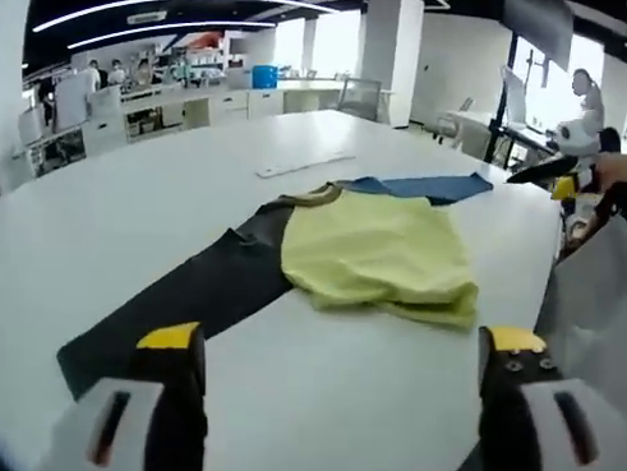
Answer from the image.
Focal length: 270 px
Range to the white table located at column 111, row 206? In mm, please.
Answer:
around 460 mm
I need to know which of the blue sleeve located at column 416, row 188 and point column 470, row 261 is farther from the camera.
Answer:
the blue sleeve located at column 416, row 188
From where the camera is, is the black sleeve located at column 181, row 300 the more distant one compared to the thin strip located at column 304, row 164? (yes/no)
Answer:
no
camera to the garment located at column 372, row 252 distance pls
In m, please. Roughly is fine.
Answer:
around 0.37 m
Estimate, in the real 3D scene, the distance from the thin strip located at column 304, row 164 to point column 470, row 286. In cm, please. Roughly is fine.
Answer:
around 50 cm
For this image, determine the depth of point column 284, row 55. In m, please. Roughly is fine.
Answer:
around 6.00 m
